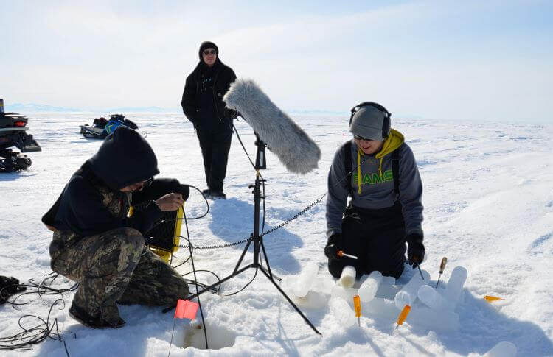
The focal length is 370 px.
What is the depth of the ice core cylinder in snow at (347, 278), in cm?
291.8
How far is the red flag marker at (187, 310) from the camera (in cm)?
233.0
